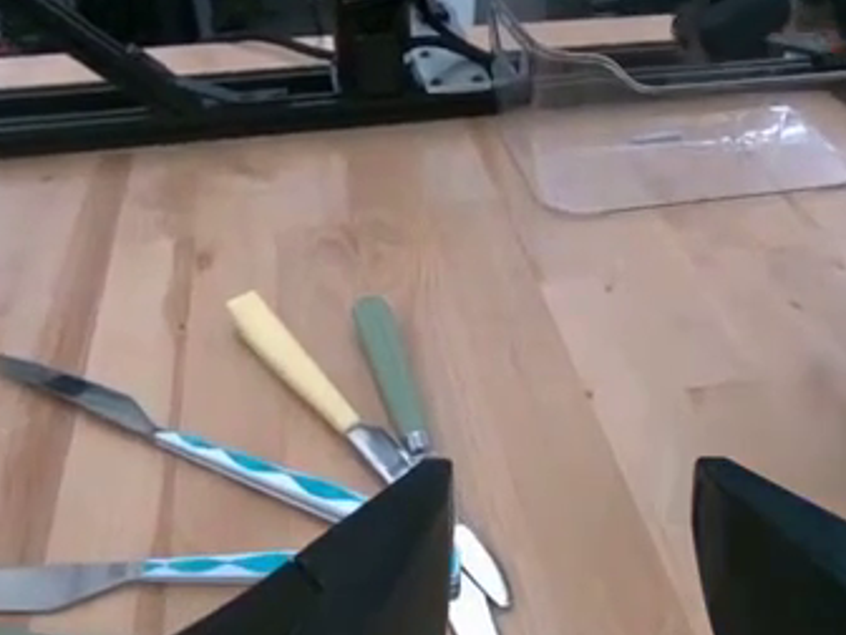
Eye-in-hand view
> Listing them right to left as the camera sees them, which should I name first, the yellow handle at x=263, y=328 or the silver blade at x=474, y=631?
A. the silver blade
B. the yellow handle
A
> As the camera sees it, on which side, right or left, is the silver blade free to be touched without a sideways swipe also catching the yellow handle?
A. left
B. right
B
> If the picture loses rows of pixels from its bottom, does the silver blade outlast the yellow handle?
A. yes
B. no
B
